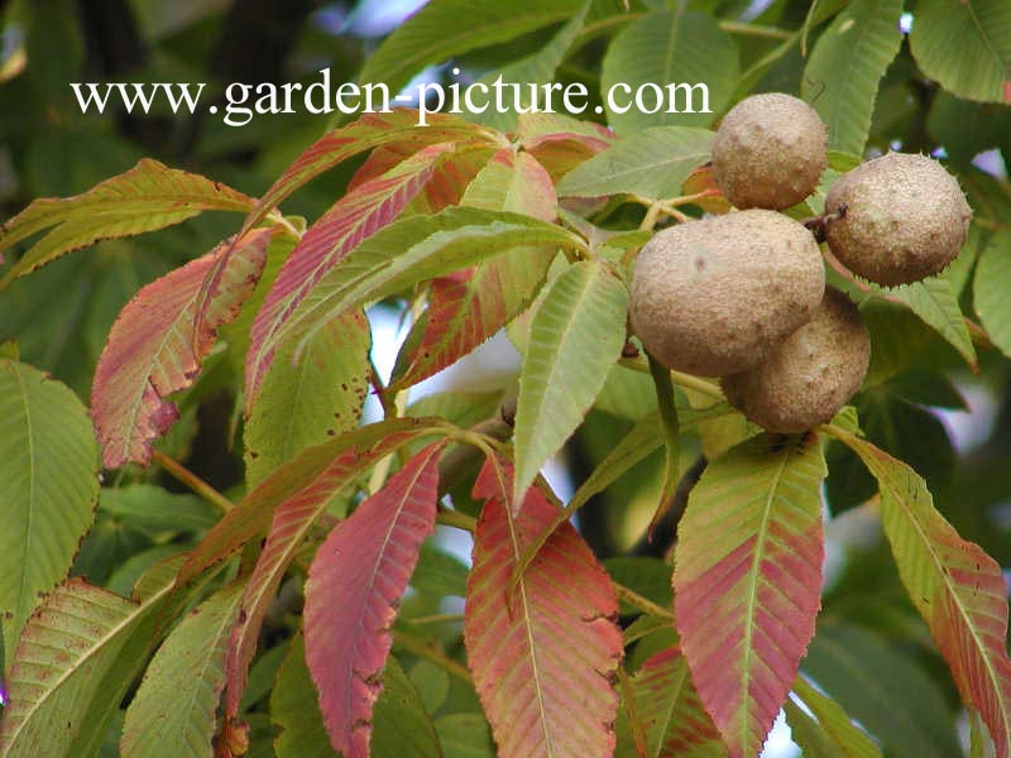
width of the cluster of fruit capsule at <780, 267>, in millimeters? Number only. 75
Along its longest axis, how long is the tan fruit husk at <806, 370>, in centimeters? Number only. 3.8
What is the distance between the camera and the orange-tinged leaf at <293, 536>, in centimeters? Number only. 56.6
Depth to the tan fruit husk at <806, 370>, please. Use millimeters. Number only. 541
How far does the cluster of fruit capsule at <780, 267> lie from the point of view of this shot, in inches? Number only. 20.4
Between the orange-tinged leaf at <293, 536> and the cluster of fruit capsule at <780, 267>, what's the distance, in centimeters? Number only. 14.8
